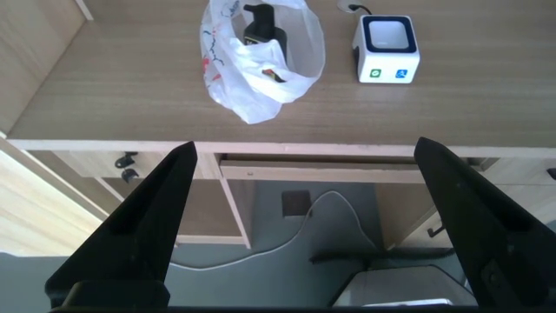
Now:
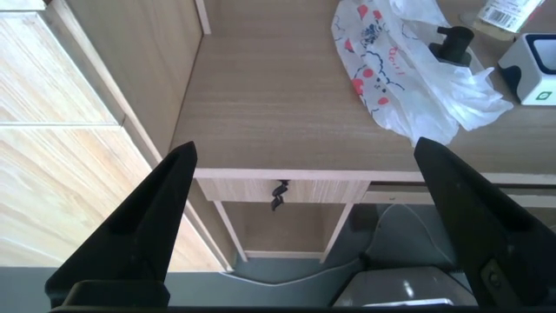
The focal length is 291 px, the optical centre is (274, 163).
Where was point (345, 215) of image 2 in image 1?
[228, 193]
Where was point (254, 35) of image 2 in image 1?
[136, 21]
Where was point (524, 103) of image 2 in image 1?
[361, 80]
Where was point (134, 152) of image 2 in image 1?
out of view
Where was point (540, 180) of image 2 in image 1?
[356, 150]
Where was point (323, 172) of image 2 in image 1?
[150, 142]
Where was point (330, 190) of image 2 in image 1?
hidden
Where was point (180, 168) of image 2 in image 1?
on the gripper
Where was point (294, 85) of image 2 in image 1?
[154, 66]
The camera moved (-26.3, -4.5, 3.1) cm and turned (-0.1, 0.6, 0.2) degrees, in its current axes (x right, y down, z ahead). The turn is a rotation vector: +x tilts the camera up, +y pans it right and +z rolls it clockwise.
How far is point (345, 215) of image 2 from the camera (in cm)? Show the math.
In image 1: (228, 193)
Lens distortion: small
With the camera's turn undone = (228, 193) rotated by (0.1, -0.6, -0.2) degrees = (225, 193)
Disparity in x = 225 - 345 = -120 px
Pixels from centre = 225 - 274 = -49 px
Depth = (focal length × move right - pixels from centre × move ahead) / disparity = (291 × (-26.3) - (-49) × 3.1) / (-120) = (-7653.3 - (-151.9)) / (-120) = -7501.4 / (-120) = 62.5 cm
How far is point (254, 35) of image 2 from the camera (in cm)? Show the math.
In image 1: (136, 21)
Lens distortion: small
With the camera's turn undone = (136, 21) rotated by (0.1, -0.6, -0.2) degrees = (132, 20)
Disparity in x = 132 - 254 = -122 px
Pixels from centre = 132 - 274 = -142 px
Depth = (focal length × move right - pixels from centre × move ahead) / disparity = (291 × (-26.3) - (-142) × 3.1) / (-122) = (-7653.3 - (-440.2)) / (-122) = -7213.1 / (-122) = 59.1 cm
